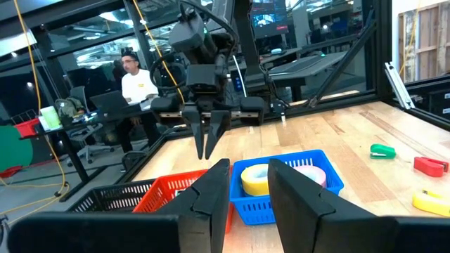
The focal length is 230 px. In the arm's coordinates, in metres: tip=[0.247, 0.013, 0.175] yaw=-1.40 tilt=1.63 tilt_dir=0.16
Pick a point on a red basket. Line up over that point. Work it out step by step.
Red basket: at (169, 183)
Spot straight below the gripper: below the image
Gap right in the image: about -0.153 m
Gap up in the image: about 0.281 m
Image right, in the arm's axes = (cos(yaw), sin(yaw)) = (cos(-1.40), sin(-1.40)) = (0.170, -0.985)
Image up, in the arm's axes = (-sin(yaw), cos(yaw)) = (0.985, 0.170)
Move = gap right * image right + gap up * image up = -0.153 * (0.170, -0.985) + 0.281 * (0.985, 0.170) = (0.251, 0.198) m
Target = tip + move = (0.247, 0.013) + (0.251, 0.198) = (0.498, 0.211) m
Distance to move = sqrt(0.251^2 + 0.198^2) = 0.320 m
Lined up before the move (within 0.02 m)? 0.320 >= 0.02, so no
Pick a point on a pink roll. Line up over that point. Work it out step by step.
Pink roll: at (310, 171)
Spot straight below the gripper: below the image
Gap right in the image: about 0.089 m
Gap up in the image: about 0.211 m
Image right, in the arm's axes = (cos(yaw), sin(yaw)) = (cos(-1.40), sin(-1.40)) = (0.170, -0.985)
Image up, in the arm's axes = (-sin(yaw), cos(yaw)) = (0.985, 0.170)
Move = gap right * image right + gap up * image up = 0.089 * (0.170, -0.985) + 0.211 * (0.985, 0.170) = (0.223, -0.052) m
Target = tip + move = (0.247, 0.013) + (0.223, -0.052) = (0.470, -0.039) m
Distance to move = sqrt(0.223^2 + (-0.052)^2) = 0.229 m
Lined up before the move (within 0.02 m)? 0.229 >= 0.02, so no
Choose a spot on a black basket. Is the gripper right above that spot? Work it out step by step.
Black basket: at (117, 197)
Spot straight below the gripper: below the image
Gap right in the image: about -0.270 m
Gap up in the image: about 0.294 m
Image right, in the arm's axes = (cos(yaw), sin(yaw)) = (cos(-1.40), sin(-1.40)) = (0.170, -0.985)
Image up, in the arm's axes = (-sin(yaw), cos(yaw)) = (0.985, 0.170)
Move = gap right * image right + gap up * image up = -0.270 * (0.170, -0.985) + 0.294 * (0.985, 0.170) = (0.244, 0.316) m
Target = tip + move = (0.247, 0.013) + (0.244, 0.316) = (0.491, 0.329) m
Distance to move = sqrt(0.244^2 + 0.316^2) = 0.399 m
Lined up (within 0.02 m)? 0.399 >= 0.02, so no
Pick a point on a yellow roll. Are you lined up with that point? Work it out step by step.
Yellow roll: at (254, 176)
Spot straight below the gripper: below the image
Gap right in the image: about 0.004 m
Gap up in the image: about 0.232 m
Image right, in the arm's axes = (cos(yaw), sin(yaw)) = (cos(-1.40), sin(-1.40)) = (0.170, -0.985)
Image up, in the arm's axes = (-sin(yaw), cos(yaw)) = (0.985, 0.170)
Move = gap right * image right + gap up * image up = 0.004 * (0.170, -0.985) + 0.232 * (0.985, 0.170) = (0.229, 0.036) m
Target = tip + move = (0.247, 0.013) + (0.229, 0.036) = (0.476, 0.049) m
Distance to move = sqrt(0.229^2 + 0.036^2) = 0.232 m
Lined up (within 0.02 m)? 0.232 >= 0.02, so no
